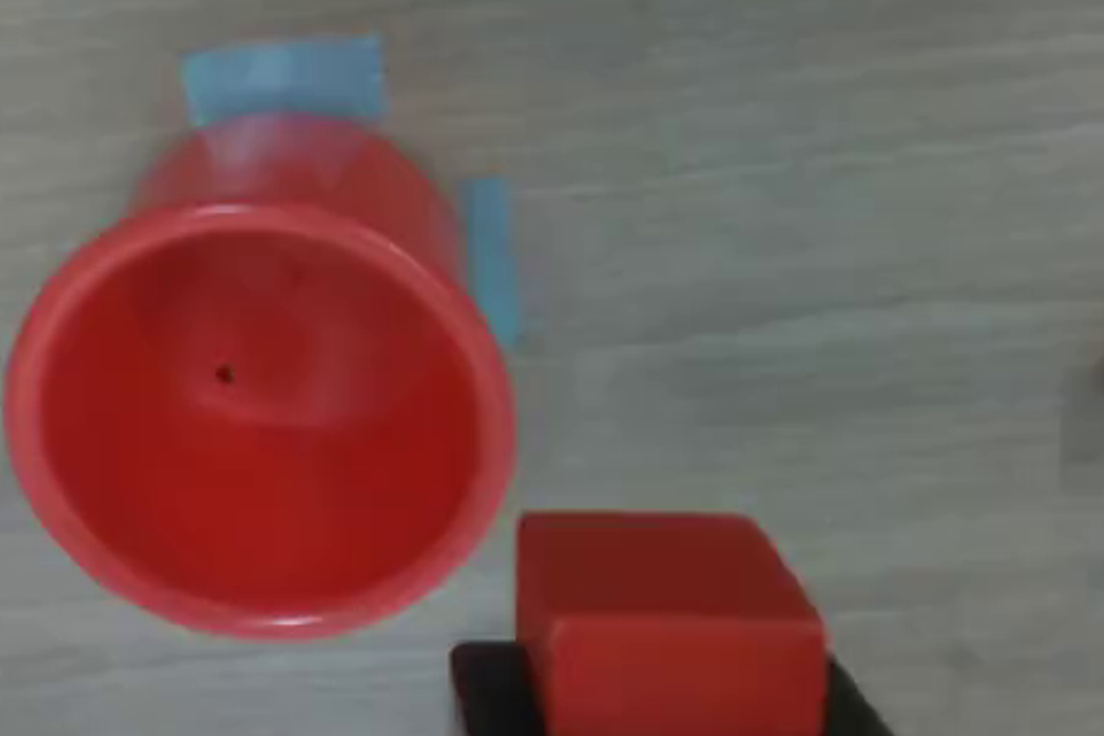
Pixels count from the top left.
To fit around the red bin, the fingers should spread 10.4 centimetres.
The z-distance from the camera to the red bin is 35.0 centimetres.
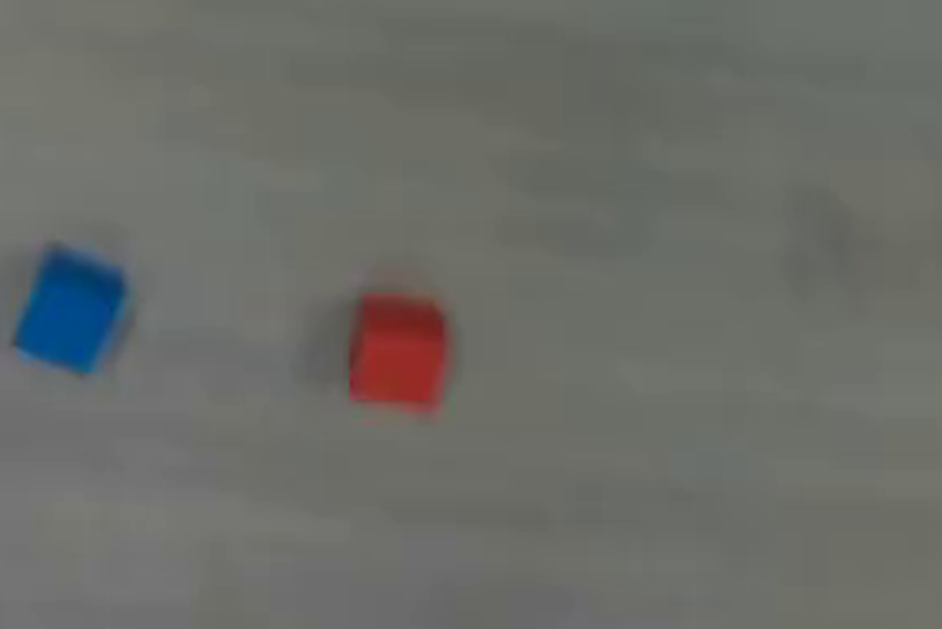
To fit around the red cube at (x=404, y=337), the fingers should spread 2.8 centimetres.
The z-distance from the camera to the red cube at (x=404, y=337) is 60.4 centimetres.
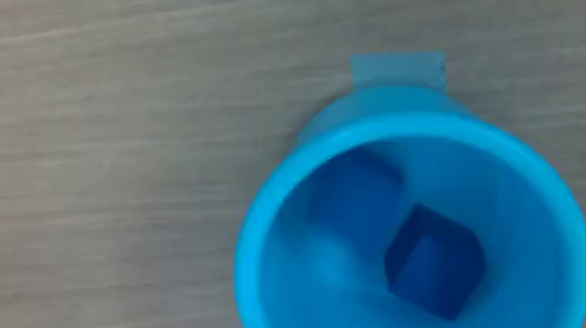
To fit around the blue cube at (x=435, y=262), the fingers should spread 3.4 centimetres.
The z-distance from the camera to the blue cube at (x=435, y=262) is 25.1 centimetres.
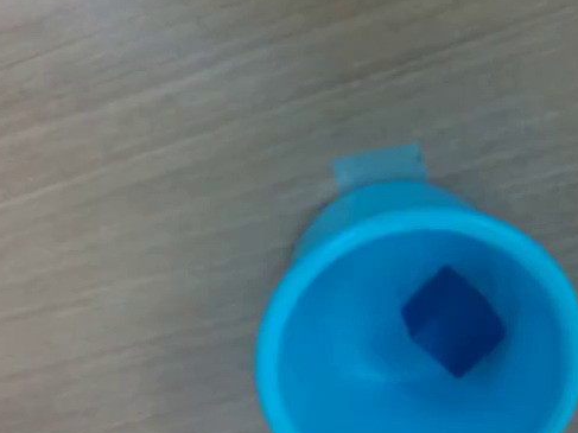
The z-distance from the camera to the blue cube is 26.6 centimetres.
